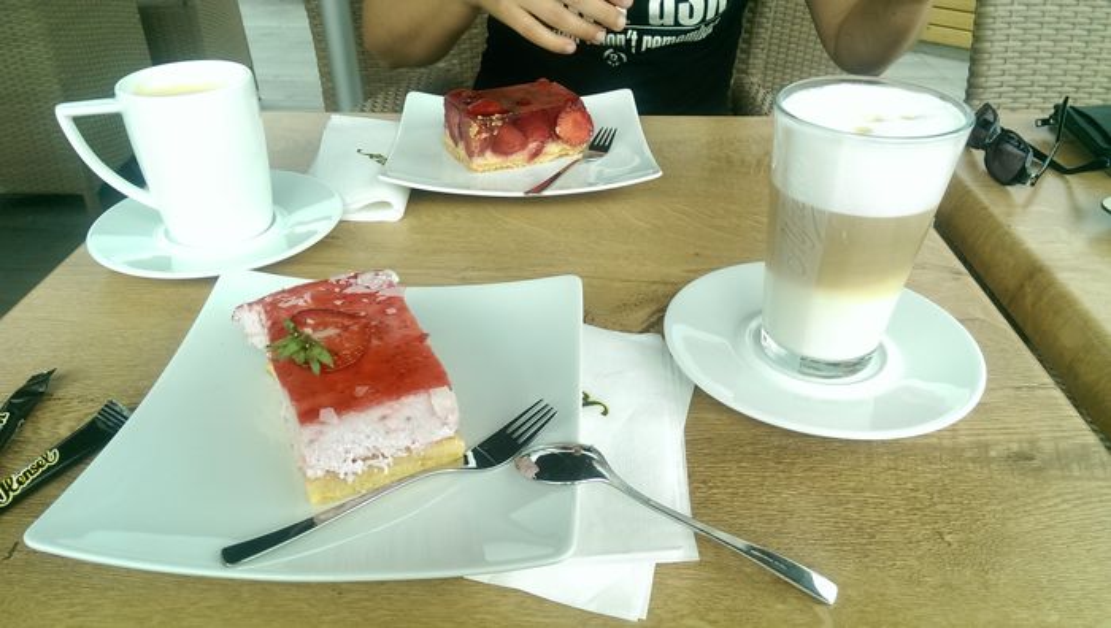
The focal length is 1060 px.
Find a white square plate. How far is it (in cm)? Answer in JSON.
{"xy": [253, 471], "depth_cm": 42.4}
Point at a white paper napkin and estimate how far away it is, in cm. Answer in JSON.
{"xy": [634, 459], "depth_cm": 44.5}
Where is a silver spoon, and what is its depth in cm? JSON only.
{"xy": [600, 471], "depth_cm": 42.3}
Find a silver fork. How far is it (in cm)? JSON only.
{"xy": [472, 460], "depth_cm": 42.5}
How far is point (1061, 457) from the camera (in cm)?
44.0
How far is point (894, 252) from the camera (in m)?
0.462
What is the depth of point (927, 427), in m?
0.440
